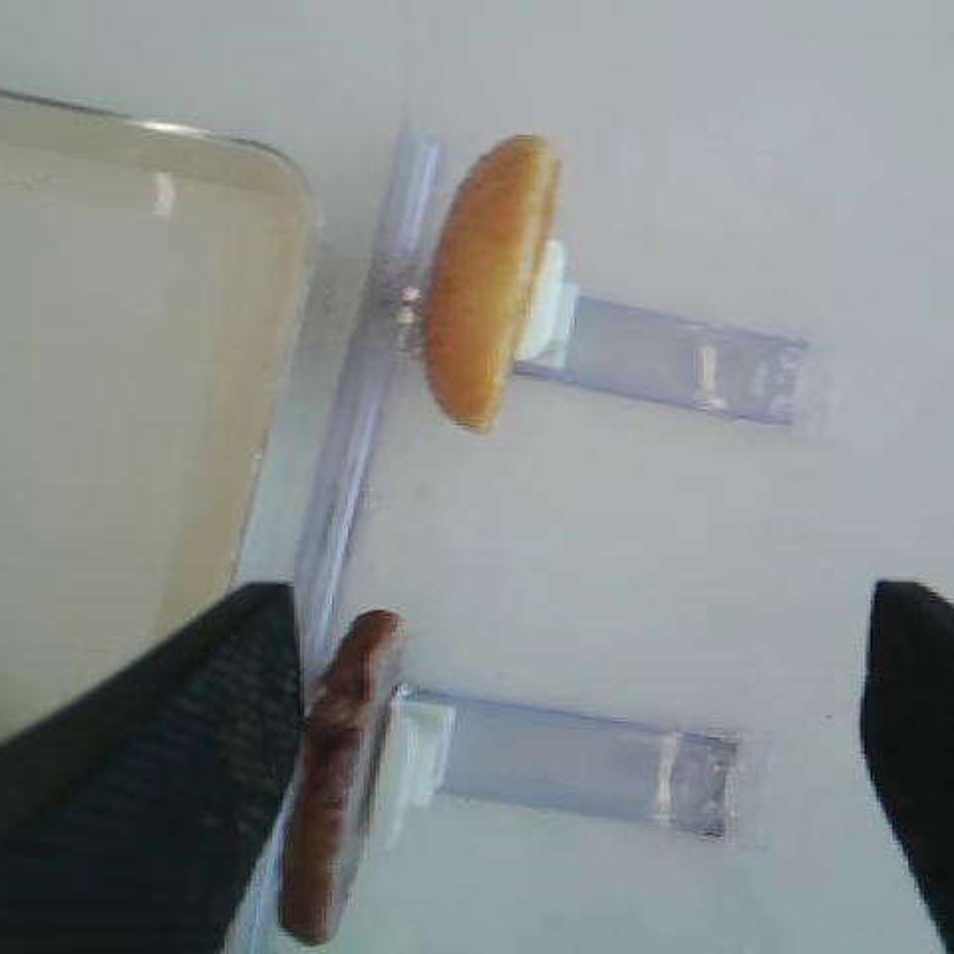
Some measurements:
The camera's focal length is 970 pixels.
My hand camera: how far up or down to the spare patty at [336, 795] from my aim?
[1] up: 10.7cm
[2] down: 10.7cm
2
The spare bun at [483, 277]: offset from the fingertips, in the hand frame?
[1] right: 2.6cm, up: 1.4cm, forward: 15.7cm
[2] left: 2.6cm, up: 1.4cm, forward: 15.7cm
2
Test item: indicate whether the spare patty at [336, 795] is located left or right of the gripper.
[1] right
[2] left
2
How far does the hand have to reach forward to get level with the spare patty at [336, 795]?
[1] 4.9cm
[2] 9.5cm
2
